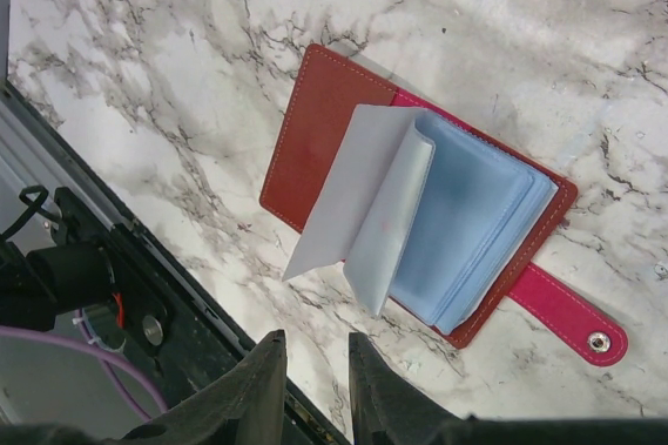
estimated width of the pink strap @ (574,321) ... 21 mm.
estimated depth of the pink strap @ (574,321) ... 213 mm.
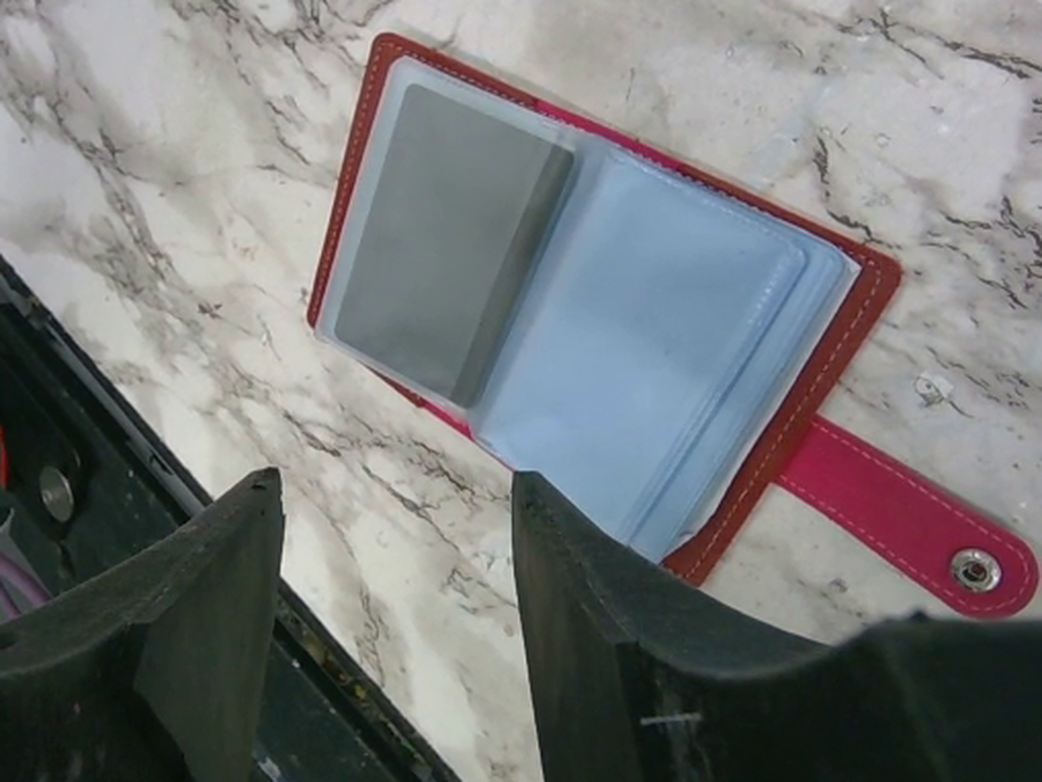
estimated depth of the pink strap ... 186 mm.
